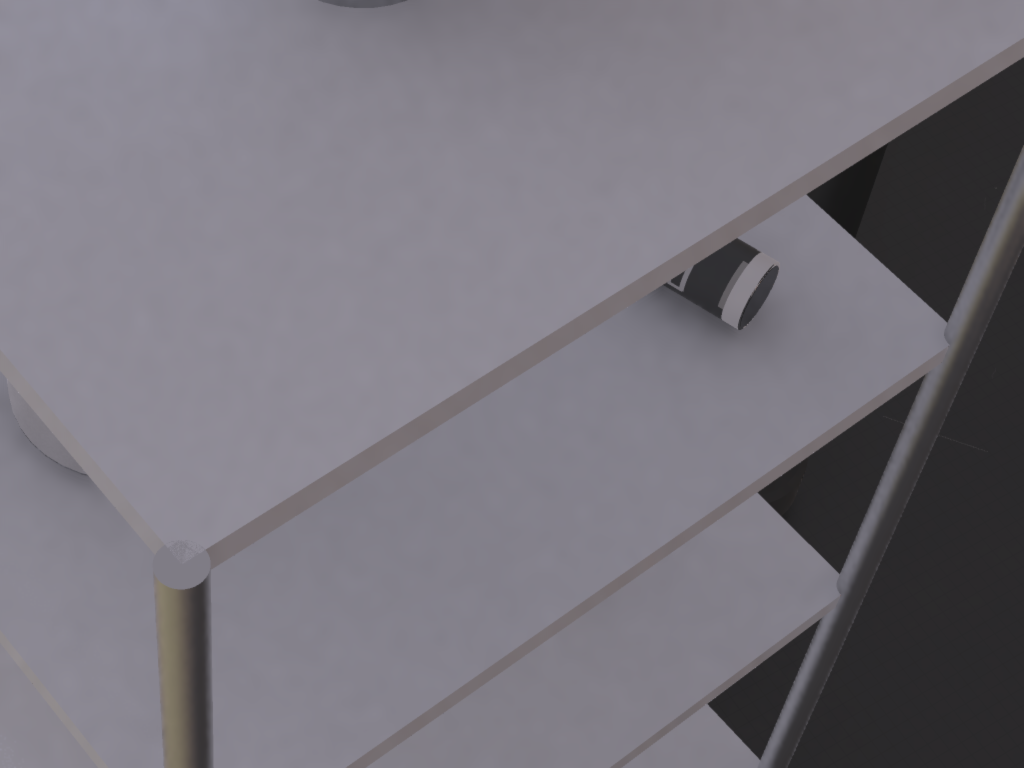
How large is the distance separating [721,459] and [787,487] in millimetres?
586

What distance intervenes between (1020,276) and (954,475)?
16.8cm

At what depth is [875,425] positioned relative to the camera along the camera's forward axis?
137.7cm

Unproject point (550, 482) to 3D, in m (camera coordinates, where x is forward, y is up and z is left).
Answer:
(0.714, -0.031, -0.012)

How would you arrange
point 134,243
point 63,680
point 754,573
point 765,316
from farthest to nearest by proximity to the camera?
point 754,573
point 765,316
point 63,680
point 134,243

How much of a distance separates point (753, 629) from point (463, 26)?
364 mm

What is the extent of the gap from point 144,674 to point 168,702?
0.431 ft

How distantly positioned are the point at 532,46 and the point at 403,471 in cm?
17.1

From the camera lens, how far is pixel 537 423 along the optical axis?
0.726 m

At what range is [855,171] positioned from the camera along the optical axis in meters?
1.135

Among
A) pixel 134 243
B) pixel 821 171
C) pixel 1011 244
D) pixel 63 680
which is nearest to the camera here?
pixel 134 243

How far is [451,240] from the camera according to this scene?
550 mm

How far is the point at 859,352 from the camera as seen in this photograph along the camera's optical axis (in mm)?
756

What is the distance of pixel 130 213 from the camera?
545mm

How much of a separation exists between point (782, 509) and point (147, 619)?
2.295 feet

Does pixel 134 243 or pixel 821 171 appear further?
pixel 821 171

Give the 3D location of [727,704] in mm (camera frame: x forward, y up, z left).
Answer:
(1256, -178, -120)

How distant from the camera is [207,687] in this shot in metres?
0.530

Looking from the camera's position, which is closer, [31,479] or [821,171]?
[821,171]

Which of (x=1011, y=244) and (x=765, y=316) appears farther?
(x=765, y=316)

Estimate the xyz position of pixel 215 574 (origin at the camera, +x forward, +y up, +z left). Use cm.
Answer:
(68.2, -5.7, 8.9)

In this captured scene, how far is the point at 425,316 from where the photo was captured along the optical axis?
536 millimetres

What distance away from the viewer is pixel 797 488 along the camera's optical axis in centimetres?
131.8
